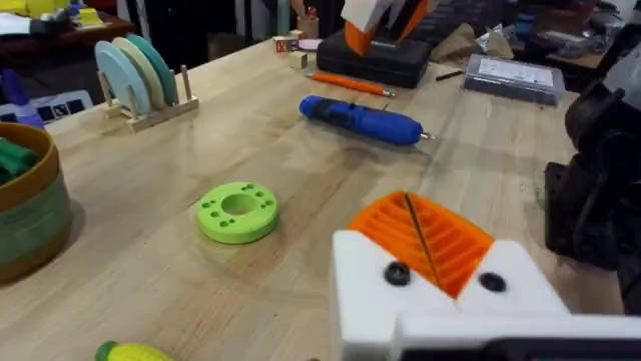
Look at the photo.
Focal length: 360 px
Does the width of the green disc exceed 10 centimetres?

no

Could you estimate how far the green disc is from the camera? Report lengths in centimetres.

39.3 centimetres

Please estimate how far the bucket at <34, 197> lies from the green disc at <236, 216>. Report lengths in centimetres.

17.7 centimetres

